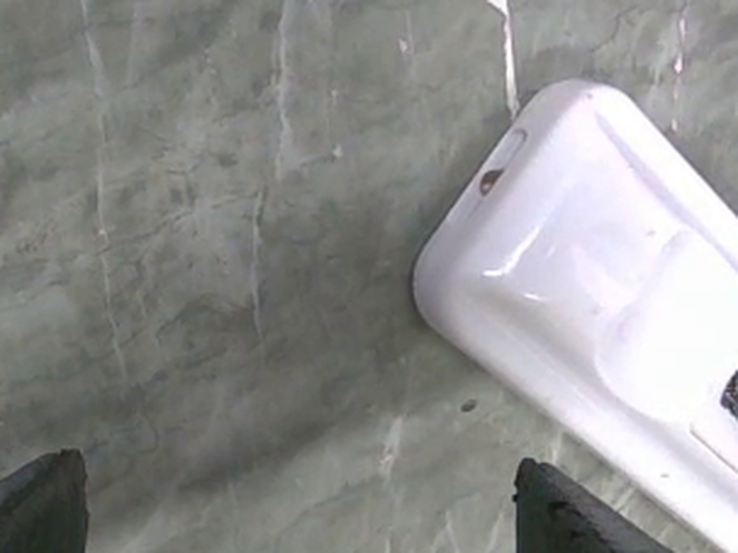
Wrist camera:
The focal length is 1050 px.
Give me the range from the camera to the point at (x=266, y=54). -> Roughly 16.1 centimetres.
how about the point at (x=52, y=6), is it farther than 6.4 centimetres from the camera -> yes
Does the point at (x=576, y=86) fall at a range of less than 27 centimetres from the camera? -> yes
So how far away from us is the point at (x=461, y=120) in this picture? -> It's about 17.9 centimetres away.
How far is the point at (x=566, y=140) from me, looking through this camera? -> I'd say 16.7 centimetres.
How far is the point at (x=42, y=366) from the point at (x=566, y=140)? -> It's about 8.8 centimetres.
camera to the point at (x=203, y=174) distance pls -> Around 16.1 centimetres.
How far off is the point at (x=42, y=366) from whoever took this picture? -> I'd estimate 15.7 centimetres.
